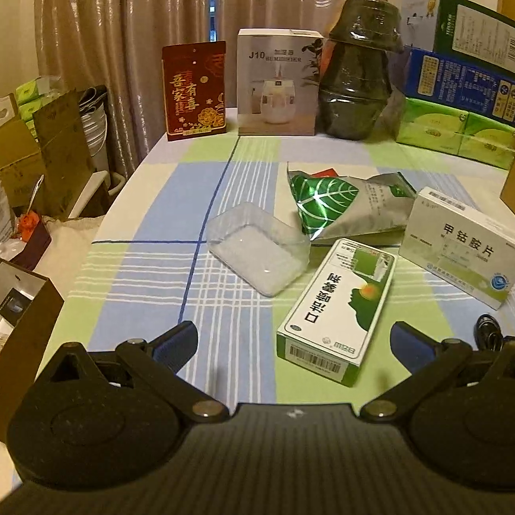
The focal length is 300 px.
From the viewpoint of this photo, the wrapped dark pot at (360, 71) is 40.2 centimeters away.
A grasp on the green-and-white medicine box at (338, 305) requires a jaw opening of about 5.4 centimeters.
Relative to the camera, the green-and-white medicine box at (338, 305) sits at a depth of 19.5 centimeters.
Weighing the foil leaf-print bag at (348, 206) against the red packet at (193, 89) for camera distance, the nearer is the foil leaf-print bag.
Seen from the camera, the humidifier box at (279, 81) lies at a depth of 41.2 centimeters.
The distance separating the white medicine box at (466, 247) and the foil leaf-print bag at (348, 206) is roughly 11.4 centimeters.
